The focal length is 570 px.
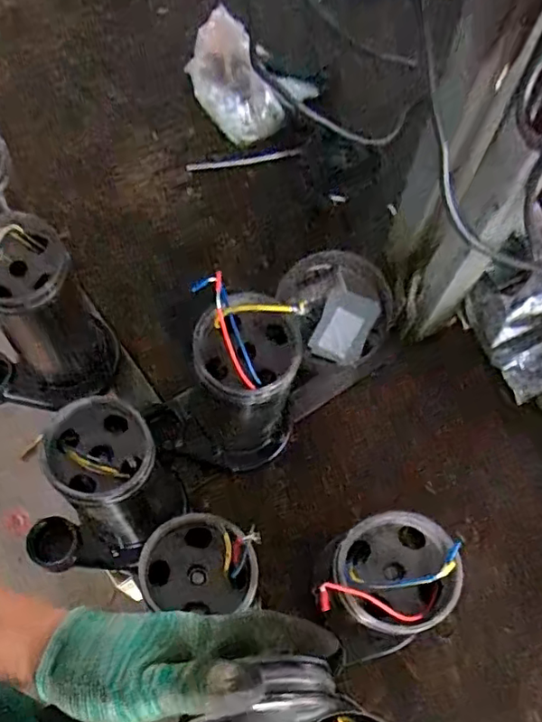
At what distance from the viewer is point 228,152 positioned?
84.9 cm

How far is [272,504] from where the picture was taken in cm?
61.1

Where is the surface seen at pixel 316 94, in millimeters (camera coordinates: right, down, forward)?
(53, -340, 904)

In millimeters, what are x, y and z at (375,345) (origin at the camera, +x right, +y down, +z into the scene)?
(116, -6, 703)

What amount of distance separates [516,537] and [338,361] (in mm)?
276

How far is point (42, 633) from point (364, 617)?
23.5cm

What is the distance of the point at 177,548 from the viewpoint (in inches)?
16.57

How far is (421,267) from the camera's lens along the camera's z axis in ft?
2.143

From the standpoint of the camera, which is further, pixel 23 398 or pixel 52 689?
pixel 23 398

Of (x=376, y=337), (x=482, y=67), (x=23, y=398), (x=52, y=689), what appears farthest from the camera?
(x=376, y=337)

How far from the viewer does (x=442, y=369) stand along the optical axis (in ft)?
2.266

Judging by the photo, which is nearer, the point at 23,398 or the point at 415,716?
the point at 415,716

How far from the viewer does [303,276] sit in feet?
2.370

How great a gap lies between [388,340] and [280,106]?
34.0 centimetres

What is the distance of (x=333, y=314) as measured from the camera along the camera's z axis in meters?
0.714

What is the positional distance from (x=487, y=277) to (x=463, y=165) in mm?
158

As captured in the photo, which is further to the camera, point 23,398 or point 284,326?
point 23,398

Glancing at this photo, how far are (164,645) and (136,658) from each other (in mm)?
17

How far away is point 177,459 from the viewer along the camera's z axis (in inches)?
23.96

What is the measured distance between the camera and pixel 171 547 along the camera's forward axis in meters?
0.419

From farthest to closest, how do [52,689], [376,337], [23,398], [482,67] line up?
[376,337], [23,398], [482,67], [52,689]

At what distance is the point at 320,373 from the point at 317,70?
16.90 inches

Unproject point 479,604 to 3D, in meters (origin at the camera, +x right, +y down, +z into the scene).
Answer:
(0.216, 0.257, 0.576)
